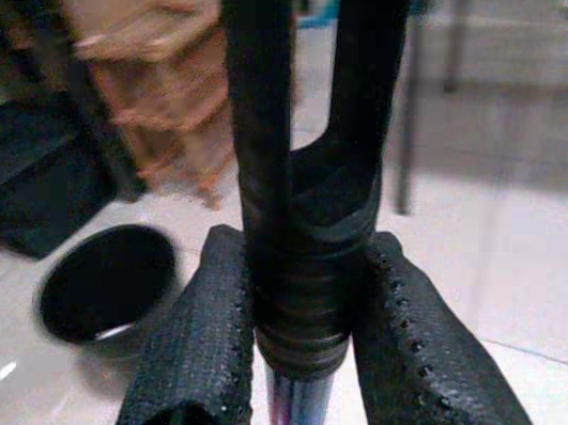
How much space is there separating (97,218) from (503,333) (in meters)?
1.03

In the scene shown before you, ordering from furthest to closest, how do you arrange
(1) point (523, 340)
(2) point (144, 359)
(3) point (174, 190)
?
(3) point (174, 190) → (1) point (523, 340) → (2) point (144, 359)

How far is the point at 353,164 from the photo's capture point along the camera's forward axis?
0.07m

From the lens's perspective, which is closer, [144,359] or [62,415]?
[144,359]

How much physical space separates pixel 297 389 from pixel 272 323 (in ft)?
0.09

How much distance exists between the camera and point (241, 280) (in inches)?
2.96

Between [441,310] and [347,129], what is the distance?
3.3 centimetres

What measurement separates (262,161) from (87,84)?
1.08m

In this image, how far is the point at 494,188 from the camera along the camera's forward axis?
1029 mm

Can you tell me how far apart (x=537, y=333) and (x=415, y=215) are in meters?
0.34

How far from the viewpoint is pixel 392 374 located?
0.07m

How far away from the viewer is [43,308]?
0.71 meters

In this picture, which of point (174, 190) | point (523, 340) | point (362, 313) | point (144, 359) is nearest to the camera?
point (144, 359)

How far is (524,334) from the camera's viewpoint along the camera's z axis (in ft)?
2.58

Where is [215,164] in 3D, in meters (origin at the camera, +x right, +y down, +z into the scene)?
(-0.190, -0.133, 1.199)

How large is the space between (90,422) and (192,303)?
88.0 cm

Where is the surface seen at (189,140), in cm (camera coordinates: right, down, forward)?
(-21.2, -16.3, 96.7)

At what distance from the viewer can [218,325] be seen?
0.06m

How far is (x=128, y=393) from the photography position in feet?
0.19

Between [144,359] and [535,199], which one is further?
[535,199]

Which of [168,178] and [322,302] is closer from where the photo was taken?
[322,302]

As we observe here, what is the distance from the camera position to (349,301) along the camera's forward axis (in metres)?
0.08

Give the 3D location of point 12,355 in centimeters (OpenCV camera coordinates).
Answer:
(-58.2, 30.6, 90.7)
